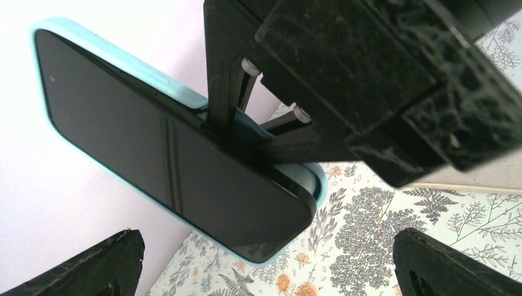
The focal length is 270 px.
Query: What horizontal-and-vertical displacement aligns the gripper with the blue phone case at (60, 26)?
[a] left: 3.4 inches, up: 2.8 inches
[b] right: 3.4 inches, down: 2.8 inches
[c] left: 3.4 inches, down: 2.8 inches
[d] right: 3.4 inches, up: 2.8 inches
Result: a
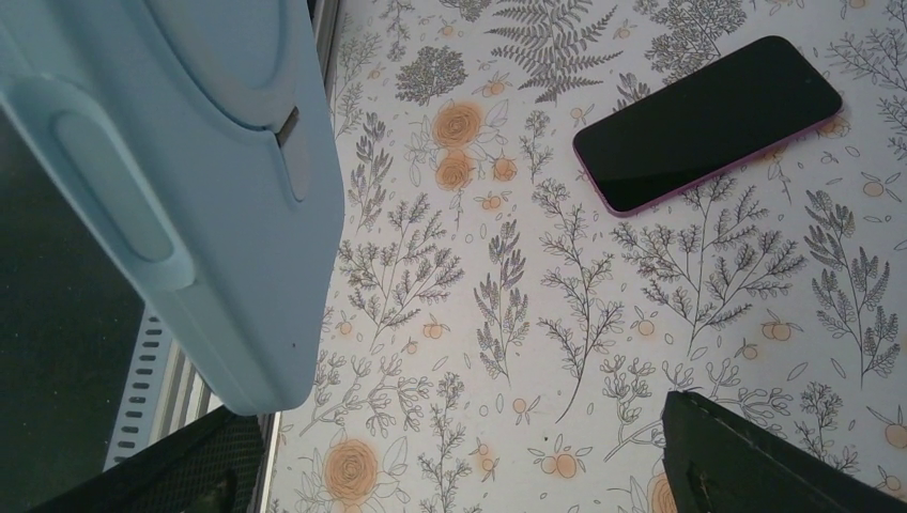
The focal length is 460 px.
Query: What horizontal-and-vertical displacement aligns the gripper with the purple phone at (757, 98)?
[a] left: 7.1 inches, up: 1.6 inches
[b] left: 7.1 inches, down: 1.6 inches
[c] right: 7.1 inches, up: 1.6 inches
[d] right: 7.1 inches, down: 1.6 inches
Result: c
